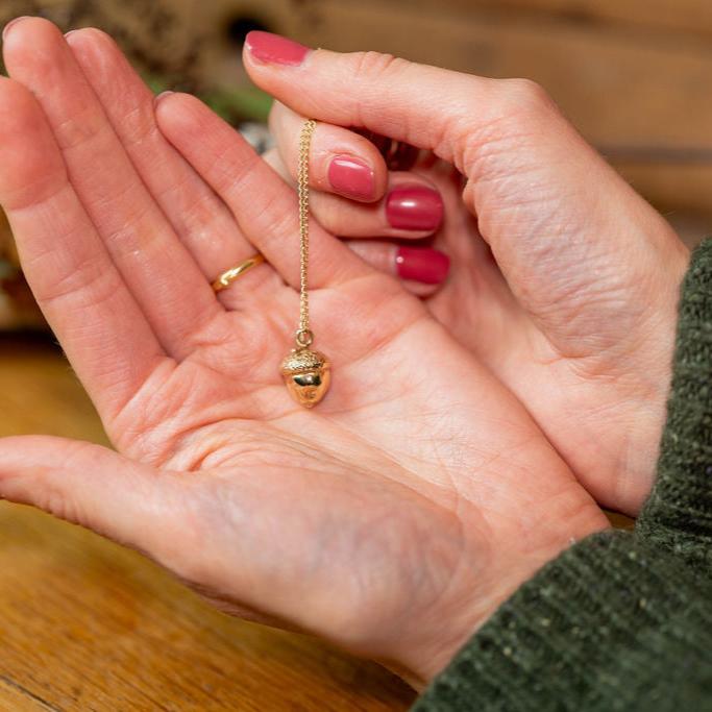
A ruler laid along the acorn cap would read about 1.2 centimetres.
